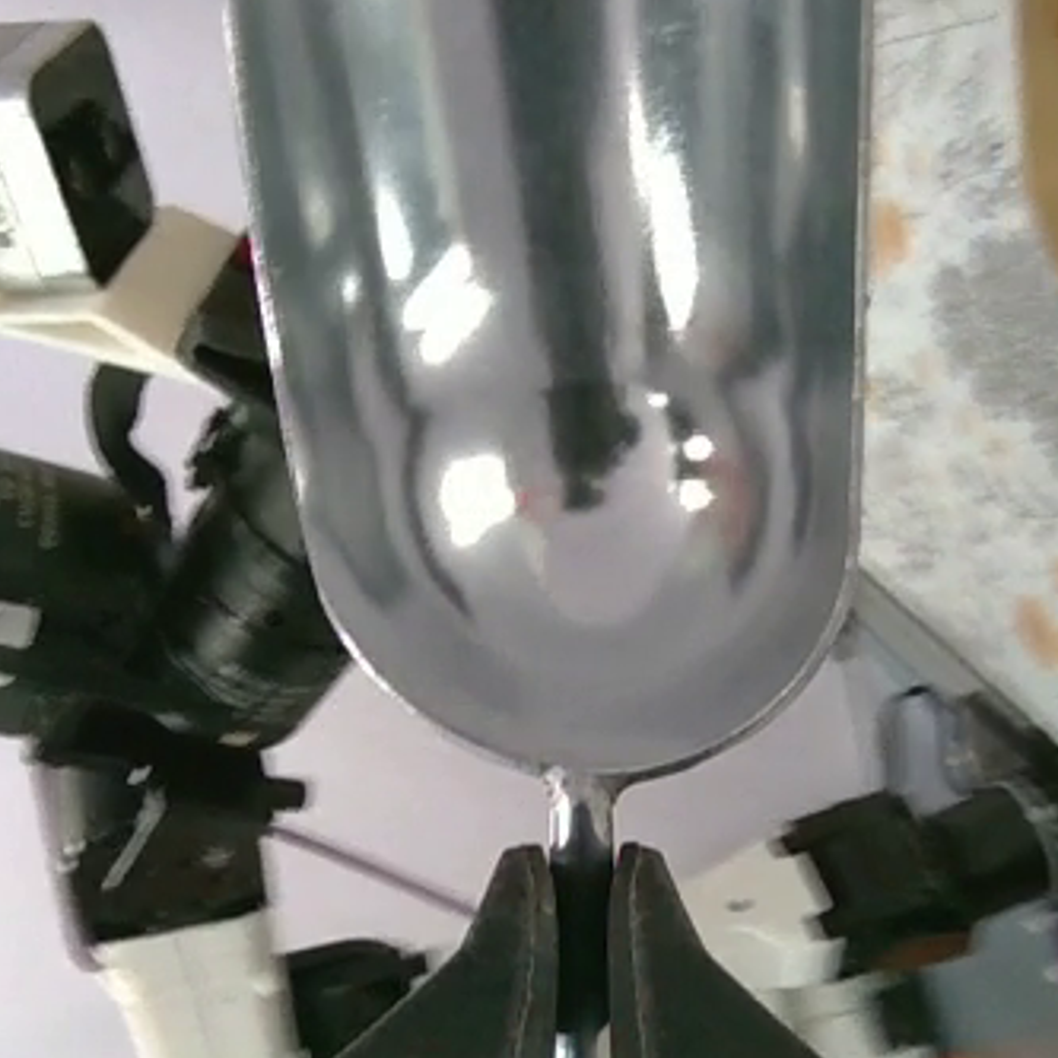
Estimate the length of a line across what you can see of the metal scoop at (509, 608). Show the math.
Physical span: about 5.1 cm
Endpoints: (328, 608), (840, 608)
Span in pixels = 840 - 328 = 512 px
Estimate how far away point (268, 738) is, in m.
0.344
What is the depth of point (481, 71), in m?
0.103
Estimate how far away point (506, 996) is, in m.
0.095
